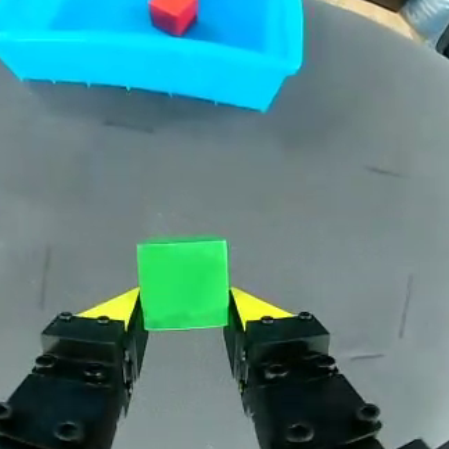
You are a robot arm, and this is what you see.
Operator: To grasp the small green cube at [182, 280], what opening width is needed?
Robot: about 3 cm
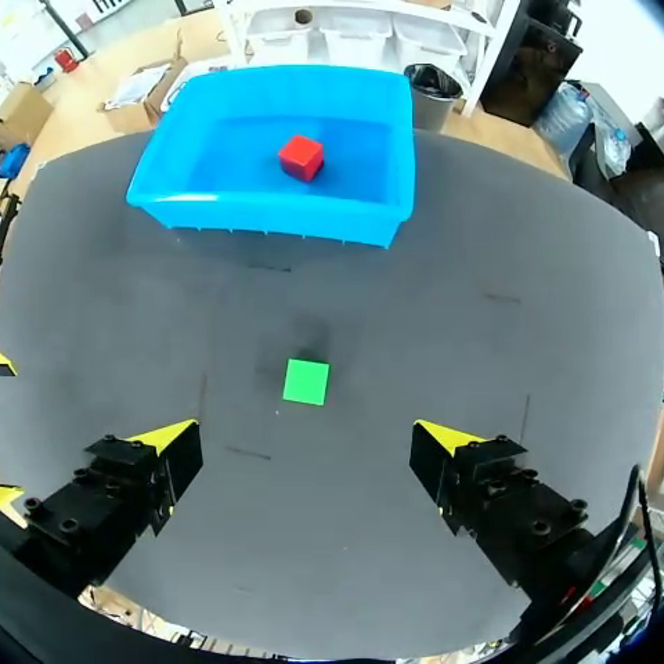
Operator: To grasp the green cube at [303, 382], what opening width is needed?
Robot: about 3 cm
